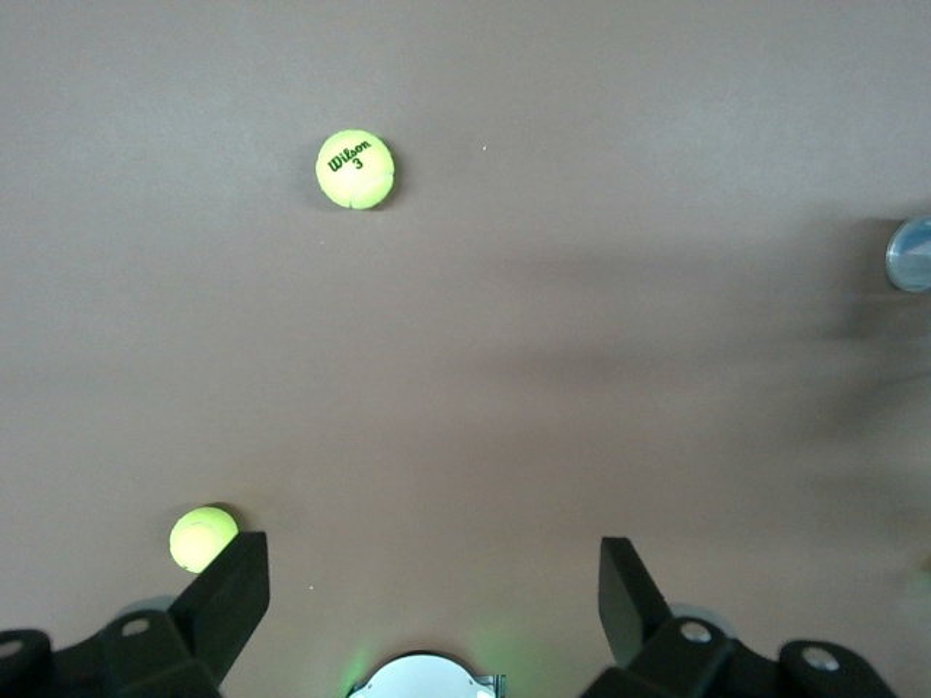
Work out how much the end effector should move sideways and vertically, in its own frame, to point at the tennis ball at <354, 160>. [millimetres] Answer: left 90 millimeters; up 200 millimeters
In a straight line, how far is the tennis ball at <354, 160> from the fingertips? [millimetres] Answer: approx. 401 millimeters
